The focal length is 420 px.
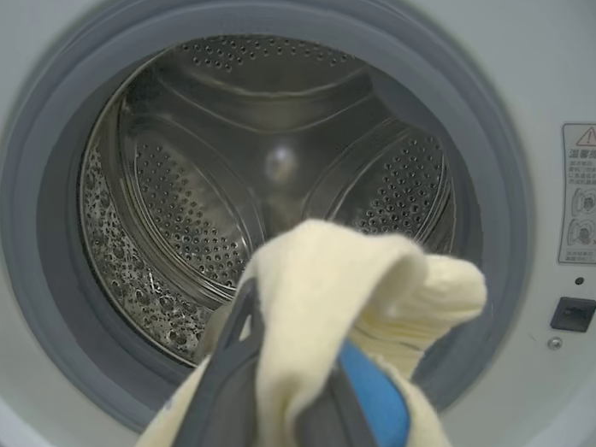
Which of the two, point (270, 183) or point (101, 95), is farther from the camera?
point (270, 183)

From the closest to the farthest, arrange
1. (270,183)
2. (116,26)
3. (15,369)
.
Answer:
(116,26) → (15,369) → (270,183)

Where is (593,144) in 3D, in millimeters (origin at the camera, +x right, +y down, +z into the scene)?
(157, -42, 229)

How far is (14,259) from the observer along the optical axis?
26.6 centimetres

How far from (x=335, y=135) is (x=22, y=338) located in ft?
1.441

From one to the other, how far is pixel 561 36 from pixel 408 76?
7.5 cm

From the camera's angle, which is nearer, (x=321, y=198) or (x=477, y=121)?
(x=477, y=121)

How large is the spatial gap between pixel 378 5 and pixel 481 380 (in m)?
0.244

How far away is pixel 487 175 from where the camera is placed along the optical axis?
0.234 meters

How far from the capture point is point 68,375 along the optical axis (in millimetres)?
300

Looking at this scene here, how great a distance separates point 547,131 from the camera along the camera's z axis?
0.228 m

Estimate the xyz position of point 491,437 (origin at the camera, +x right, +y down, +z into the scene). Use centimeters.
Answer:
(13.7, 15.2, 30.0)

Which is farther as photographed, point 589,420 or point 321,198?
point 321,198

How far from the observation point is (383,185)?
2.053ft

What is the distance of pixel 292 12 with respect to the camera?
0.679ft

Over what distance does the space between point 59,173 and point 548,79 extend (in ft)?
0.946

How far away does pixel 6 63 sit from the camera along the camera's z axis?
0.727ft

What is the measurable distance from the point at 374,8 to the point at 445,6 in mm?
34

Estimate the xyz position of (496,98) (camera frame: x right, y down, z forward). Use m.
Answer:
(0.103, -0.065, 0.224)

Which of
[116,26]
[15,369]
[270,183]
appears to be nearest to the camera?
[116,26]

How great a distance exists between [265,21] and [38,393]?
1.033ft

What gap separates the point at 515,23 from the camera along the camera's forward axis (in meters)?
0.208

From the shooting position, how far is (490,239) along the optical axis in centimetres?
24.7
